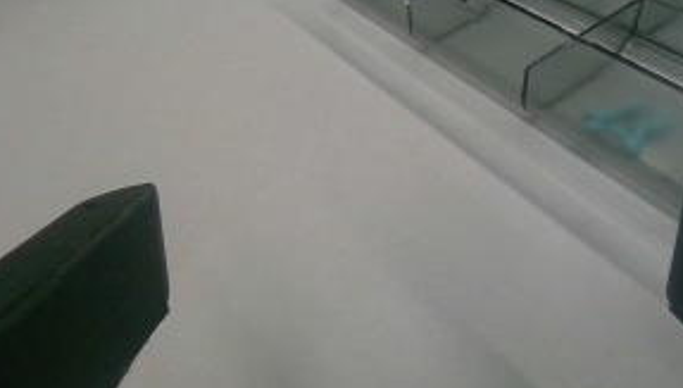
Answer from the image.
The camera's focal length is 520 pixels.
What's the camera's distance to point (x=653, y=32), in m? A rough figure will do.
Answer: 0.19 m.
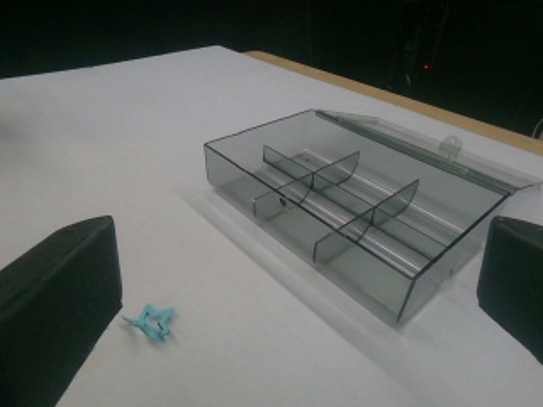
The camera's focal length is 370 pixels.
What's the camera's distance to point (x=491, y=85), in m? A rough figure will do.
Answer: 1.76 m.
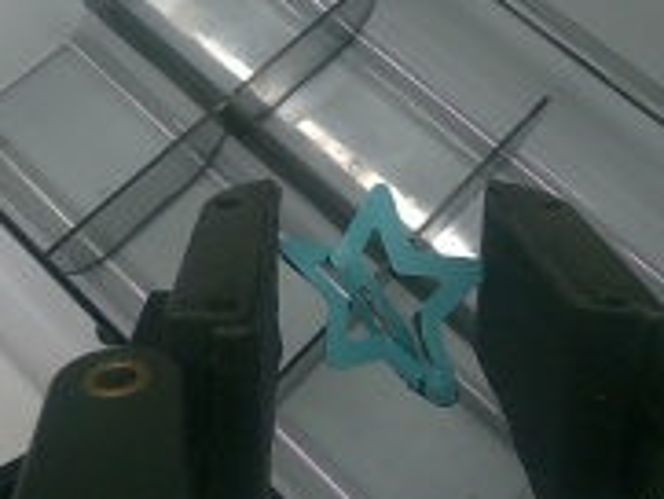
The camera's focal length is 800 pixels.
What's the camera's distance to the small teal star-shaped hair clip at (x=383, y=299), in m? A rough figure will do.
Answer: 0.09 m.
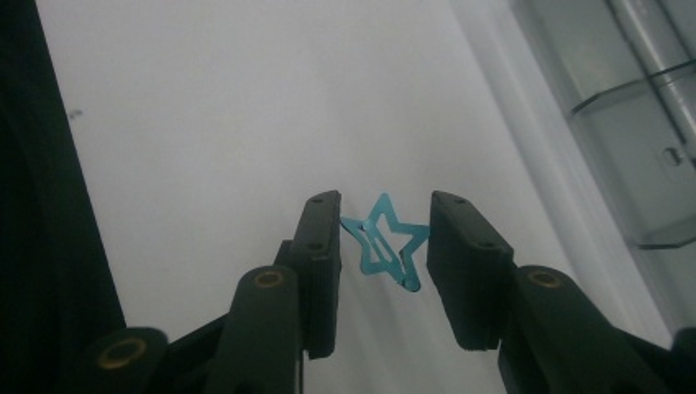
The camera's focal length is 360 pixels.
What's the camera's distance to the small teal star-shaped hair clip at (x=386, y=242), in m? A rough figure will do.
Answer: 0.09 m.
